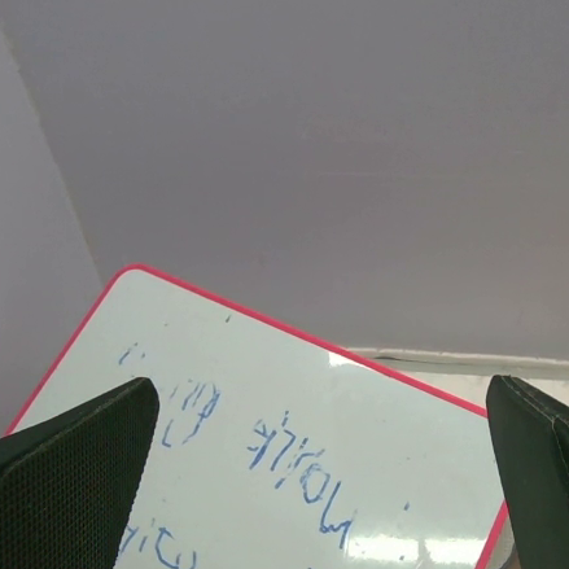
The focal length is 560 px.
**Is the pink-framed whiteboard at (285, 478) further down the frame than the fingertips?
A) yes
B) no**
A

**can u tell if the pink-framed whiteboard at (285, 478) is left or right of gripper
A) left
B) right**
A

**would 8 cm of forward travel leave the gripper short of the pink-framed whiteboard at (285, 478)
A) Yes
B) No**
A

